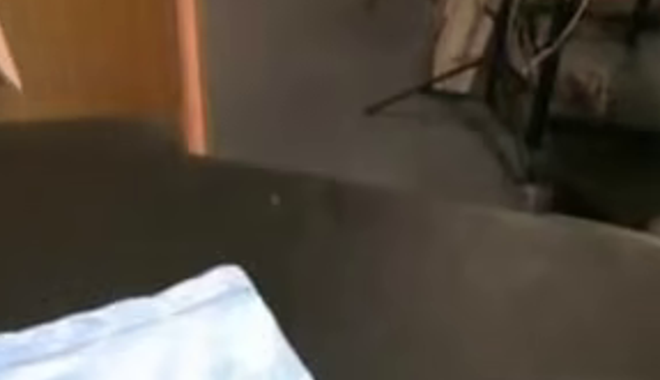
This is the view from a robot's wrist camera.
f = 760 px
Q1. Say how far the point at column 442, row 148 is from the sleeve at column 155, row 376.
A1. 2.02 m

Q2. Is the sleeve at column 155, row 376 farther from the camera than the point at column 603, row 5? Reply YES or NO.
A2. NO

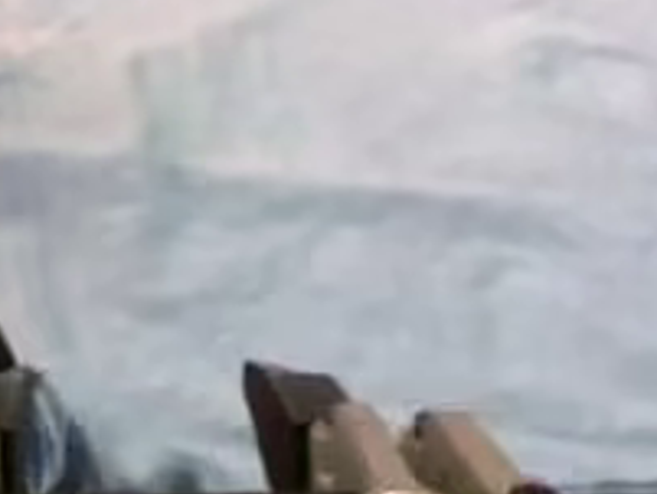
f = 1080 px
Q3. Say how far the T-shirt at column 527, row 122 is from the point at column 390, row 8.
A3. 0.08 m

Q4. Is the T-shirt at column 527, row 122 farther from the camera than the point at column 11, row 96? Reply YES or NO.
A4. YES

